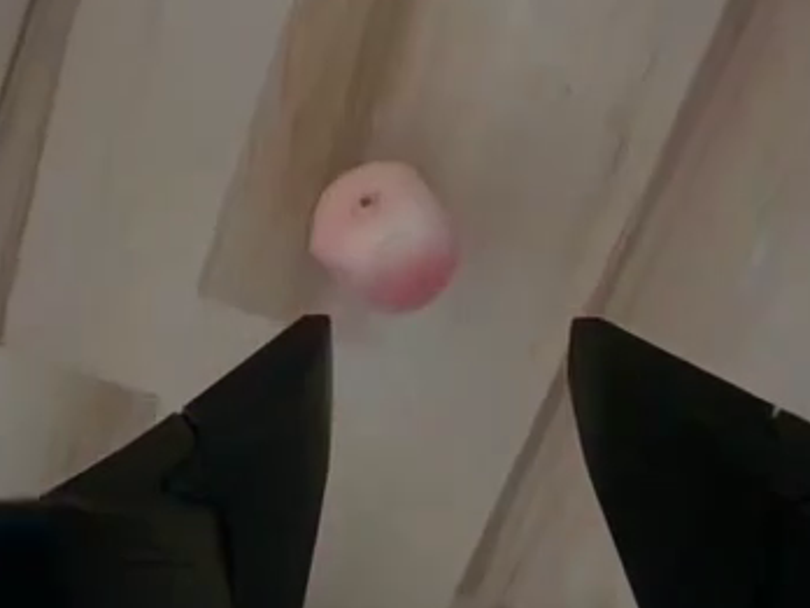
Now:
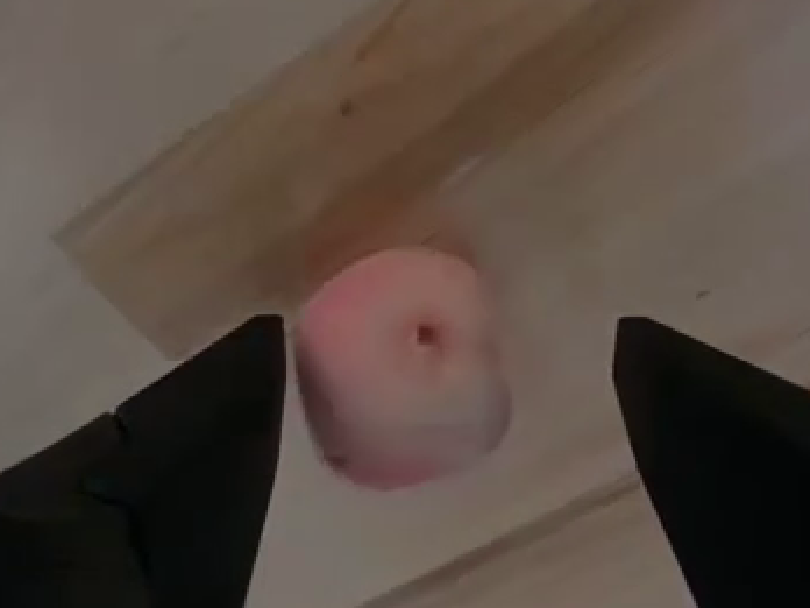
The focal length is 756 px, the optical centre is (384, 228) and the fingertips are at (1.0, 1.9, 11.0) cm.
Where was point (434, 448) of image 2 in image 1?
[419, 268]
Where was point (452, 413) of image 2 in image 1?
[412, 236]
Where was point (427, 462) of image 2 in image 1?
[423, 279]
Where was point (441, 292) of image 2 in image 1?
[373, 179]
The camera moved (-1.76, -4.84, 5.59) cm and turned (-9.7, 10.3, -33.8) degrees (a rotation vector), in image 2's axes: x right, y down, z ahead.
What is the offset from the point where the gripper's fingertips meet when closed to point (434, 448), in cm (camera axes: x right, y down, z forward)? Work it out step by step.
In image 1: (419, 268)
Lens distortion: small
Without the rotation = (419, 268) rotated by (9.7, -10.3, 33.8) degrees = (298, 120)
Shift in y = 120 - 448 = -328 px
Pixels from centre = 120 - 228 = -108 px
Depth = (focal length * move down - pixels from centre * move ahead) / shift = (756 * (-4.84) - (-108) * 5.59) / (-328) = (-3659.04 - (-603.72)) / (-328) = -3055.32 / (-328) = 9.3 cm
Right of the camera = (x - centre x) * depth / focal length = (434 - 384) * 9.3 / 756 = 0.6 cm
Down from the camera = (y - centre y) * depth / focal length = (448 - 228) * 9.3 / 756 = 2.7 cm
From the fingertips = (right, down, depth) - fingertips = (0.6, 2.7, 9.3) - (1.0, 1.9, 11.0) = (-0.4, 0.8, -1.7) cm
Would closing now pinch that exact spot? yes
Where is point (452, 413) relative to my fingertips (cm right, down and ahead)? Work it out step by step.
In image 1: (412, 236)
Lens distortion: small
Without the rotation = (412, 236) rotated by (9.7, -10.3, 33.8) degrees = (310, 89)
Shift in y = 89 - 413 = -324 px
Pixels from centre = 89 - 228 = -139 px
Depth = (focal length * move down - pixels from centre * move ahead) / shift = (756 * (-4.84) - (-139) * 5.59) / (-324) = (-3659.04 - (-777.01)) / (-324) = -2882.03 / (-324) = 8.9 cm
Right of the camera = (x - centre x) * depth / focal length = (452 - 384) * 8.9 / 756 = 0.8 cm
Down from the camera = (y - centre y) * depth / focal length = (413 - 228) * 8.9 / 756 = 2.2 cm
From the fingertips = (right, down, depth) - fingertips = (0.8, 2.2, 8.9) - (1.0, 1.9, 11.0) = (-0.2, 0.3, -2.1) cm
Would closing now pinch that exact spot? yes
